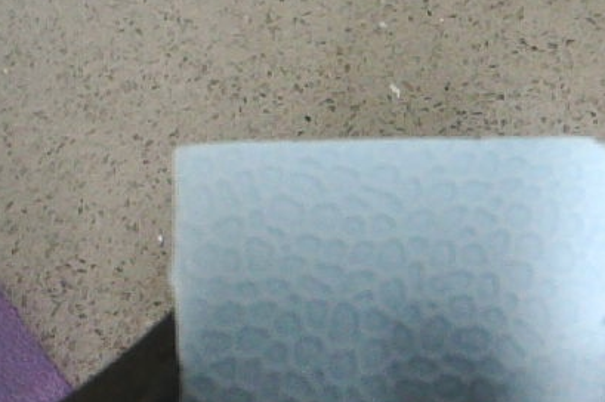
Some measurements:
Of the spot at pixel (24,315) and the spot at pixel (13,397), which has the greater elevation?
spot at pixel (13,397)
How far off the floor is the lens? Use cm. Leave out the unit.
22.7
